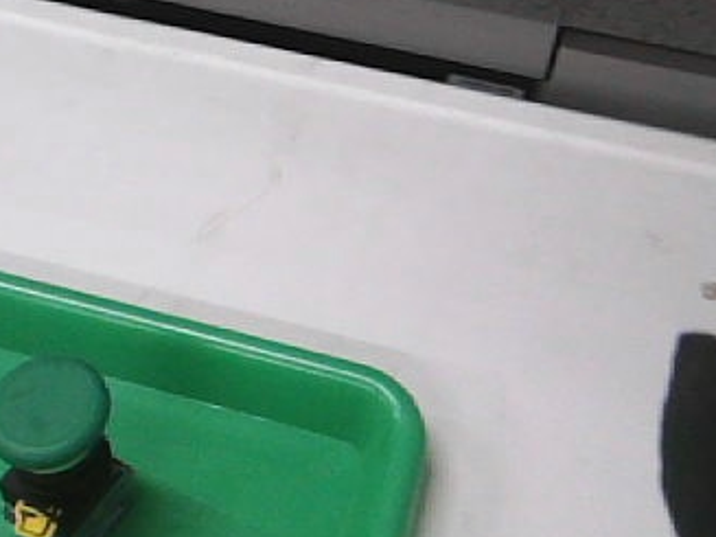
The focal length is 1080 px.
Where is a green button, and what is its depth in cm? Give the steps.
Location: (49, 410)
Opposite edges: (48, 358), (48, 472)
Size in the image = 472 − 358 = 114 px
Physical size ≈ 3.6 cm
Distance from the camera = focal length × physical size ÷ size in the image = 1080 × 3.6 ÷ 114 = 34.1 cm
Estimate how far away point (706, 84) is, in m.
0.519
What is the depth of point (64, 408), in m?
0.334
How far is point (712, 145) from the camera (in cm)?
52.6
